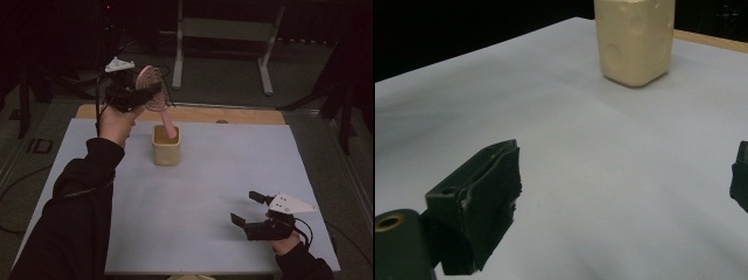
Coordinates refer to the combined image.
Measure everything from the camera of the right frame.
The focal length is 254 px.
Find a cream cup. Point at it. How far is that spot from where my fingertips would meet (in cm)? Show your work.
Where the fingertips would meet: at (619, 159), depth: about 11.2 cm
Cream cup: at (635, 37), depth: about 29.4 cm
Ahead = object depth - fingertip depth = 29.4 - 11.2 = 18.2 cm
Right of the fingertips: about 3.4 cm
Down from the fingertips: about -12.8 cm
Total distance = sqrt(ahead^2 + right^2 + down^2) = sqrt(18.2^2 + 3.4^2 + (-12.8)^2) = 22.5 cm
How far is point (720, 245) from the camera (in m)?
0.172
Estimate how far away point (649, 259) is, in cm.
16.9
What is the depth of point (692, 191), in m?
0.208
